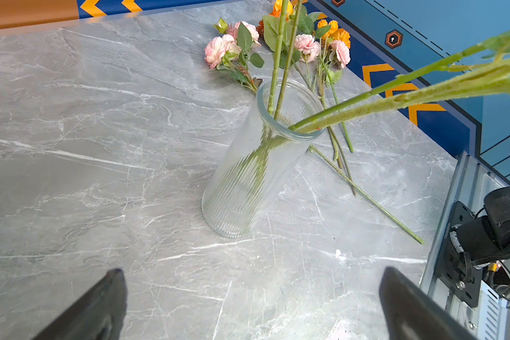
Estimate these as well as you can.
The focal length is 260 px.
distance from camera to the thick green stem at pixel (322, 157) (centimetres)? Number only. 49.7
distance from camera to the vase at pixel (267, 147) (centimetres)? Number only. 22.7
The thick green stem at pixel (322, 157) on the left side of the tool? Return a boolean. False
The vase at pixel (267, 147) sideways from the fingers: how far (centimetres)? Number only. Count left as positive. -1.4
